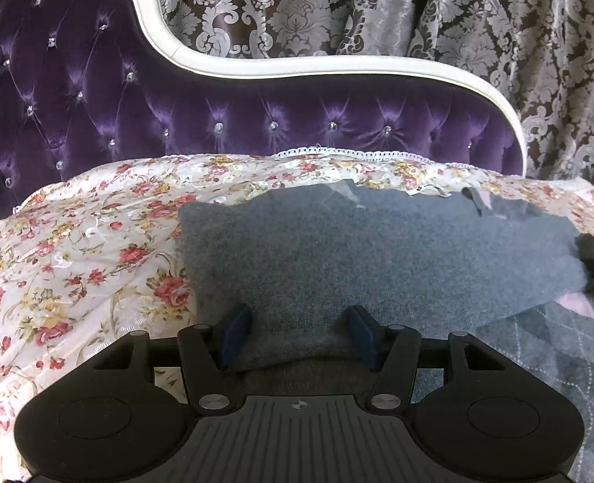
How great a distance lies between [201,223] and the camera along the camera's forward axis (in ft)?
0.62

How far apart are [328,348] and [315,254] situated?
0.214 feet

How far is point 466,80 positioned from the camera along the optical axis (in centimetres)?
42.9

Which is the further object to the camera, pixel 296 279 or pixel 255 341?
pixel 296 279

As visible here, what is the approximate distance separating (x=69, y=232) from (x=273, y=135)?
0.33 metres

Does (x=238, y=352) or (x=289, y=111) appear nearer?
(x=238, y=352)

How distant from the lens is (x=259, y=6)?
41.1 cm

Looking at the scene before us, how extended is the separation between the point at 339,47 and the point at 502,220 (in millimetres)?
386

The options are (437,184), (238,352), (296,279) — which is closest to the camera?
(238,352)

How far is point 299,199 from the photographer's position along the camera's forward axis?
0.25 m

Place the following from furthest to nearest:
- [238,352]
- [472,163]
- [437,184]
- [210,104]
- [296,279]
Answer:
[472,163] > [210,104] > [437,184] > [296,279] > [238,352]

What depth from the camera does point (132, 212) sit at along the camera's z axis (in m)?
0.24

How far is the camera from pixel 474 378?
0.200ft

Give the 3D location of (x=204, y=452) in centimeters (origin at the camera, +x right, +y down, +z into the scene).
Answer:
(-1.8, 4.1, 4.3)

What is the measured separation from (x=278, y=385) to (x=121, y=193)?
11.26 inches

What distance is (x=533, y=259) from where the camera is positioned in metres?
0.18

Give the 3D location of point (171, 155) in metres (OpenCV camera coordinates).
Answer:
(-0.197, -0.136, 0.416)

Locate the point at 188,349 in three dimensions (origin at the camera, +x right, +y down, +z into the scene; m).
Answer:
(-0.034, 0.033, 0.082)

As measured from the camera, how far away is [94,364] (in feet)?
0.22

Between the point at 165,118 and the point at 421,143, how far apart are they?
1.396 ft

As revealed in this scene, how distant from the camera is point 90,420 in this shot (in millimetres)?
44

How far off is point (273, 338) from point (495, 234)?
0.21 m

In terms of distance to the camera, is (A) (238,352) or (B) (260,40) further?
(B) (260,40)
